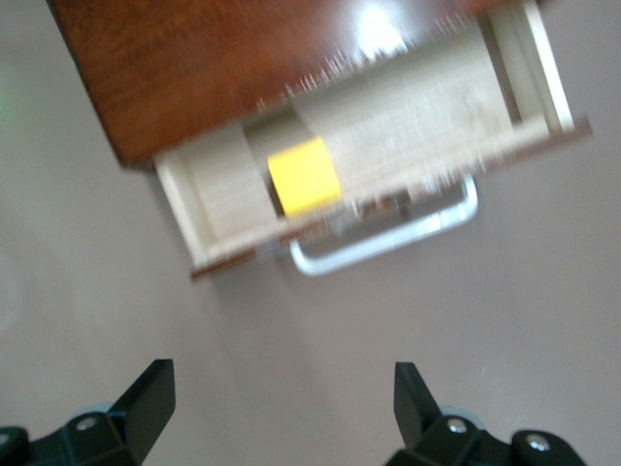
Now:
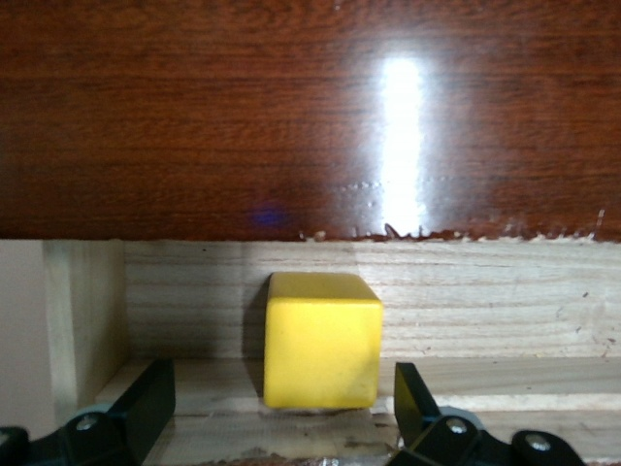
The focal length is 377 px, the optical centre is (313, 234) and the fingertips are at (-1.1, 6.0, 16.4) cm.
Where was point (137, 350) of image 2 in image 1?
[221, 233]
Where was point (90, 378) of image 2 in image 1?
[202, 239]
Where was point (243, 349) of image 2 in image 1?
[275, 211]
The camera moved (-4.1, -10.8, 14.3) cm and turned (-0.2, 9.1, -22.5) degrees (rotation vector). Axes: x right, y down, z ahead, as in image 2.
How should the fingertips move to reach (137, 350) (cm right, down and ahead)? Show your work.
In image 1: (221, 233)
Lens distortion: small
With the camera's turn undone = (221, 233) rotated by (0.2, -9.1, 22.5) degrees = (164, 183)
Disparity in y = 183 - 350 = -167 px
Pixels from centre = 183 - 234 = -51 px
Depth = (focal length * move down - pixels from centre * move ahead) / disparity = (377 * (-10.8) - (-51) * 14.3) / (-167) = (-4071.6 - (-729.3)) / (-167) = -3342.3 / (-167) = 20.0 cm
Right of the camera = (x - centre x) * depth / focal length = (137 - 313) * 20.0 / 377 = -9.3 cm
Down from the camera = (y - centre y) * depth / focal length = (350 - 234) * 20.0 / 377 = 6.2 cm
From the fingertips = (right, down, depth) - fingertips = (-9.3, 6.2, 20.0) - (-1.1, 6.0, 16.4) = (-8.2, 0.2, 3.6) cm
Would the fingertips close on that exact spot? no
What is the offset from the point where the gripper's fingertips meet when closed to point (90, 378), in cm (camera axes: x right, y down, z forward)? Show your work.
In image 1: (202, 239)
Lens distortion: small
With the camera's turn undone = (202, 239) rotated by (0.2, -9.1, 22.5) degrees = (142, 180)
Disparity in y = 180 - 378 = -198 px
Pixels from centre = 180 - 234 = -54 px
Depth = (focal length * move down - pixels from centre * move ahead) / disparity = (377 * (-10.8) - (-54) * 14.3) / (-198) = (-4071.6 - (-772.2)) / (-198) = -3299.4 / (-198) = 16.7 cm
Right of the camera = (x - centre x) * depth / focal length = (90 - 313) * 16.7 / 377 = -9.9 cm
Down from the camera = (y - centre y) * depth / focal length = (378 - 234) * 16.7 / 377 = 6.4 cm
From the fingertips = (right, down, depth) - fingertips = (-9.9, 6.4, 16.7) - (-1.1, 6.0, 16.4) = (-8.8, 0.4, 0.3) cm
Would the fingertips close on that exact spot? no
